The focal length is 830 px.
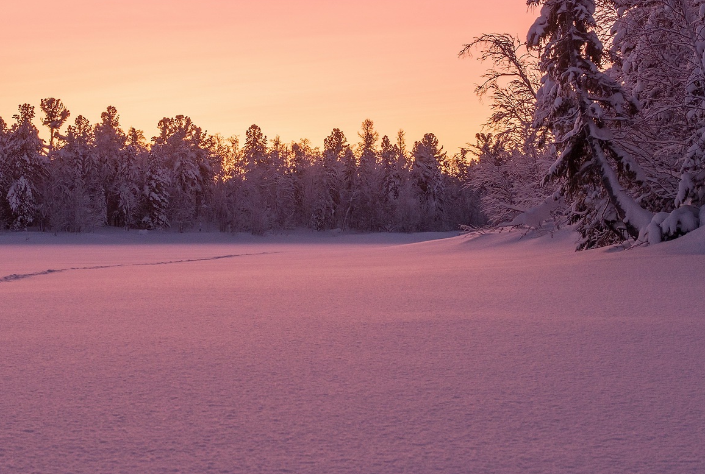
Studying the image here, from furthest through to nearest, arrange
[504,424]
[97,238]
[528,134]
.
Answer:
[97,238] > [528,134] > [504,424]

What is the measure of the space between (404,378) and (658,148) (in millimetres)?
16908

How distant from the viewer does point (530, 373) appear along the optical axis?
665 cm

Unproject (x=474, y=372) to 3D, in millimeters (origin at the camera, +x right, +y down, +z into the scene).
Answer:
(952, 1065, 6730)

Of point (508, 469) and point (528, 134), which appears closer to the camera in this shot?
point (508, 469)

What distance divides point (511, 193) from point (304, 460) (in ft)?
82.0

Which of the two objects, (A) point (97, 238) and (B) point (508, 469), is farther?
(A) point (97, 238)

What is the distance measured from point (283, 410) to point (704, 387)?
2.97 meters

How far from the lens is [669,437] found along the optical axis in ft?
15.8

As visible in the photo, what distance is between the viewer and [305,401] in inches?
230

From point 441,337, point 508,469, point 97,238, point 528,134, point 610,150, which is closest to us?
point 508,469

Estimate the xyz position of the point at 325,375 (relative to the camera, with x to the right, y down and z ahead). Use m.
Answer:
(-0.23, 1.11, 6.76)

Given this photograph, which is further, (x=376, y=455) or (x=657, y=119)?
(x=657, y=119)

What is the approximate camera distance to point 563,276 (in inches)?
590

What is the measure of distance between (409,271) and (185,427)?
13.9 m

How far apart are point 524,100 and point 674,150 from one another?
23.4ft

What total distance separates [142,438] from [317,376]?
82.0 inches

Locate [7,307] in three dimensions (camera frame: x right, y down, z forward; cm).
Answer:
(-519, 105, 1222)

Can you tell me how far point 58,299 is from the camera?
44.3 feet

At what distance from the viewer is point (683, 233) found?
18.3 m

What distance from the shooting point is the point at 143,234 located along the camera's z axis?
232ft

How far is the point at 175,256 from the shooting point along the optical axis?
31873mm

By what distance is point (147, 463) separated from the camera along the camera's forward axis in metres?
4.41
